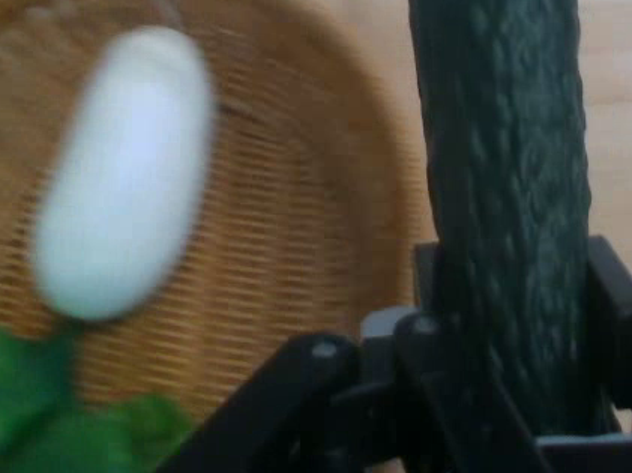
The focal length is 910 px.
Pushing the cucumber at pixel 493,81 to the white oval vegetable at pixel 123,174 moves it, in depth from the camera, farther
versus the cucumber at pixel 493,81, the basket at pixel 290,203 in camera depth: farther
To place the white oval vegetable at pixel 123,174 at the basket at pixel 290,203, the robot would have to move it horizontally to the right in the image.
